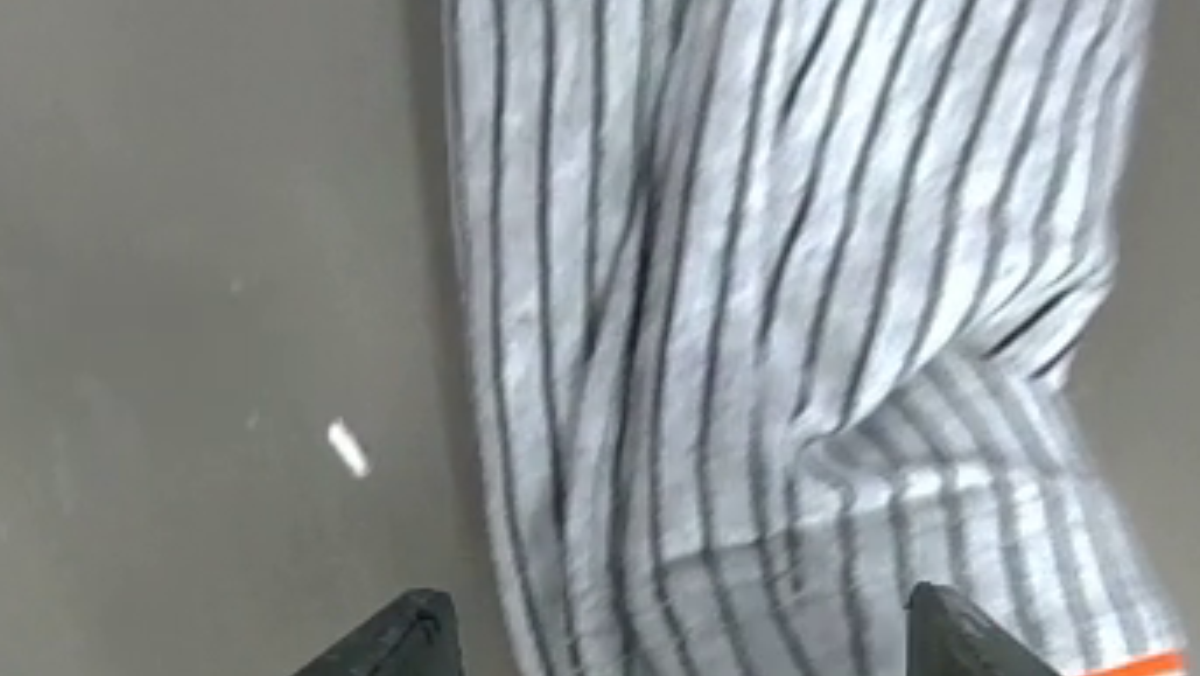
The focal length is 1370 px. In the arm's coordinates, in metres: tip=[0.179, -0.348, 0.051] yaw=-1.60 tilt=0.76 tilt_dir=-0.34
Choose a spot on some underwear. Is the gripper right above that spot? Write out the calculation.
Underwear: at (823, 131)
Where the gripper would land: (646, 592)
Gap right in the image ≈ 0.023 m
Gap up in the image ≈ 0.054 m
Image right, in the arm's axes = (cos(yaw), sin(yaw)) = (cos(-1.60), sin(-1.60)) = (-0.029, -1.000)
Image up, in the arm's axes = (-sin(yaw), cos(yaw)) = (1.000, -0.029)
Move = gap right × image right + gap up × image up = 0.023 × (-0.029, -1.000) + 0.054 × (1.000, -0.029) = (0.053, -0.025) m
Goal = tip + move = (0.179, -0.348) + (0.053, -0.025) = (0.232, -0.373) m
Distance to move = √(0.053² + (-0.025)²) = 0.059 m
Lined up (within 0.02 m)? 0.059 ≥ 0.02, so no
